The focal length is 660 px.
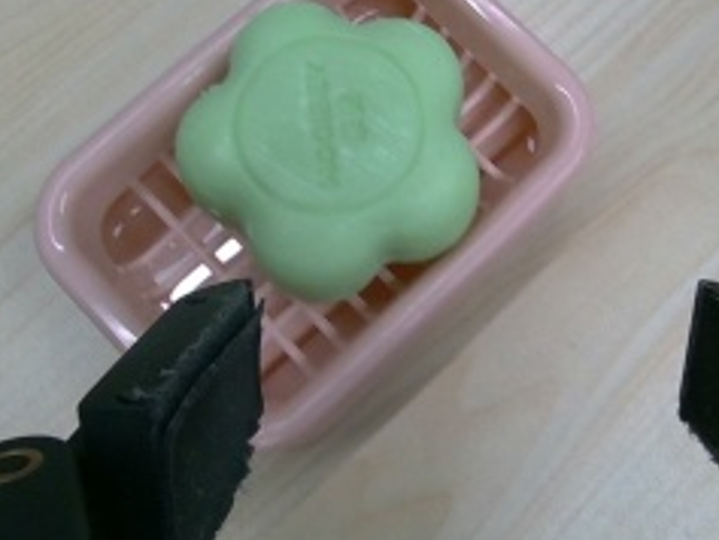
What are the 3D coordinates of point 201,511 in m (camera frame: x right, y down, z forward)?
(-0.018, 0.028, 0.077)

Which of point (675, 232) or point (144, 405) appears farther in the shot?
point (675, 232)

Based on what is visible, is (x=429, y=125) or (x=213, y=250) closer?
(x=429, y=125)

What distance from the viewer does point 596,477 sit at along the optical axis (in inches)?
6.68

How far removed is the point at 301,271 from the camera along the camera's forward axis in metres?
0.14

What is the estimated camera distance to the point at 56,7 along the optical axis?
0.20m

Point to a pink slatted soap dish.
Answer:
(98, 216)

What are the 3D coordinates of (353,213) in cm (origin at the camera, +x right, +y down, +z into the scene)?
(-0.1, -1.1, 13.3)

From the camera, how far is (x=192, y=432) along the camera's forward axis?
7.4cm

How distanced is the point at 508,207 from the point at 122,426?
10.7 centimetres

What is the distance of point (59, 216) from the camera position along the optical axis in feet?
0.52

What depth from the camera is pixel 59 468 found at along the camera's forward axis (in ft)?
0.22

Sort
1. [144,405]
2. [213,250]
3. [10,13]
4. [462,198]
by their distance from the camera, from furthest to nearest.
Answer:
1. [10,13]
2. [213,250]
3. [462,198]
4. [144,405]

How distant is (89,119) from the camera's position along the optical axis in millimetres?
195

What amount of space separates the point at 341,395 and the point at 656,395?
9.0 centimetres

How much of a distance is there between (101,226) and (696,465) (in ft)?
0.55

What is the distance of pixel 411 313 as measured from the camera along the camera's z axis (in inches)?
5.80

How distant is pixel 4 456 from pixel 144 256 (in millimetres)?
104

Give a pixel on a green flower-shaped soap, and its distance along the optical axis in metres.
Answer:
(329, 171), 0.134 metres
